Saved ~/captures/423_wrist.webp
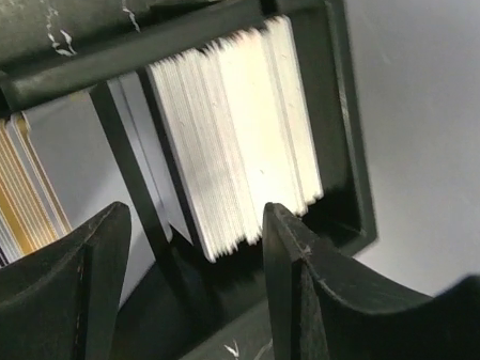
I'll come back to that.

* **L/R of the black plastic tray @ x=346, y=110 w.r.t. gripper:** right
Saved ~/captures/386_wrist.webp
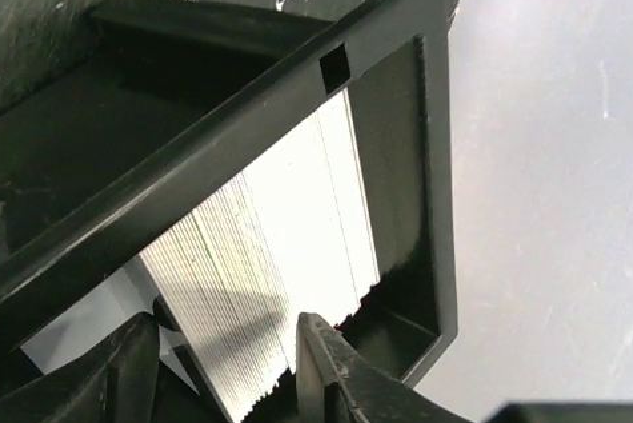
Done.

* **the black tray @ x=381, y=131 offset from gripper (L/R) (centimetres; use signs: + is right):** +3.9
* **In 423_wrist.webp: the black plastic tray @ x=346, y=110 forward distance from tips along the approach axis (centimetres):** 4.9
